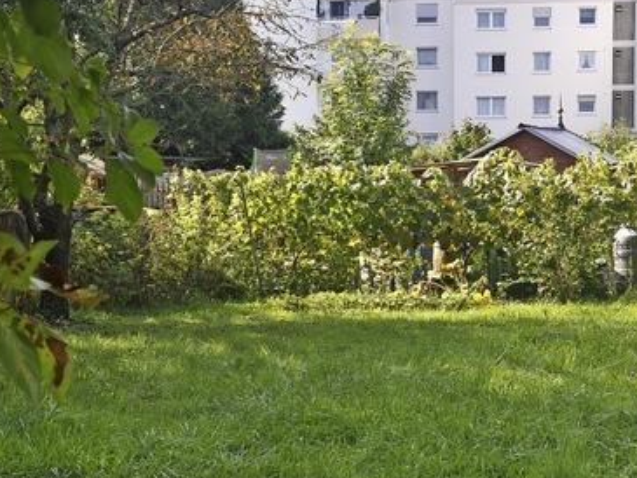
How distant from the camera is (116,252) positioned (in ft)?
39.2

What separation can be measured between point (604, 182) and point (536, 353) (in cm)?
473

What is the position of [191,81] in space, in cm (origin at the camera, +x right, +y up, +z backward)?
(-127, 158, -1121)

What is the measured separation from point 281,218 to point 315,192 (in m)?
0.47

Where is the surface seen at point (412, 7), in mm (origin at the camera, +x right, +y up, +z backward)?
(4205, 10318, -49907)

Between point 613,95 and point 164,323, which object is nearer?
point 164,323

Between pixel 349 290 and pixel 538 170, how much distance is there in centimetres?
244

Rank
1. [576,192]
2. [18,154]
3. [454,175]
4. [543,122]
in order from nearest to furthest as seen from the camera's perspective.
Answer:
1. [18,154]
2. [576,192]
3. [454,175]
4. [543,122]

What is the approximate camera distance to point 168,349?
27.3ft

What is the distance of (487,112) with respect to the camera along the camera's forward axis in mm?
49585

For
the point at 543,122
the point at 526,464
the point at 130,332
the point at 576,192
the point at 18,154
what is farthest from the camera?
the point at 543,122

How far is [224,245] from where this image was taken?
491 inches

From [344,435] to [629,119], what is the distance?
152 feet

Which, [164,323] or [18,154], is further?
[164,323]

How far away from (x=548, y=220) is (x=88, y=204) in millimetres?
4836

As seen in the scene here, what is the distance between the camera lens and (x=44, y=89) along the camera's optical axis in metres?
1.23

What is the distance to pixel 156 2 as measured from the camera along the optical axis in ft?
32.0

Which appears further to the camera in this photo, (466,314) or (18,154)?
(466,314)

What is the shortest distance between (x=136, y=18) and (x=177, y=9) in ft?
1.45

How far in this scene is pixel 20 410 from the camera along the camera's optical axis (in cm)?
585

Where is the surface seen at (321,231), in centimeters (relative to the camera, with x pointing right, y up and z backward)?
(4, 9, -1251)

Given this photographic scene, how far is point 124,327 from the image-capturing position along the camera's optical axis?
389 inches

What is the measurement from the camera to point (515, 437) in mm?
5514
